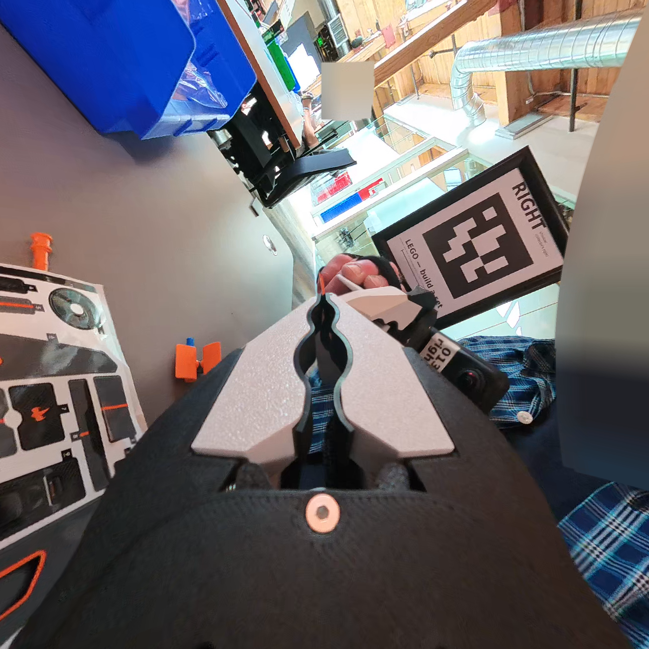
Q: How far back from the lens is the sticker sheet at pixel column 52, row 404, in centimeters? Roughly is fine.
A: It's about 11 centimeters away.
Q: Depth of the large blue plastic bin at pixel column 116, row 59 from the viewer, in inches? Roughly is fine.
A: Around 7 inches.
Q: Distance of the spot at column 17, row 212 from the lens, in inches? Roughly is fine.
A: The camera is 5 inches from the spot at column 17, row 212.
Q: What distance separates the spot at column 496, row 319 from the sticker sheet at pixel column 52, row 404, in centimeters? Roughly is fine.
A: I get 353 centimeters.
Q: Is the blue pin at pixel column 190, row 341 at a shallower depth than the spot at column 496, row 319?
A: yes
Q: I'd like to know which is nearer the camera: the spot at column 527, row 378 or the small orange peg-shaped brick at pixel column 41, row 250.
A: The closer one is the small orange peg-shaped brick at pixel column 41, row 250.
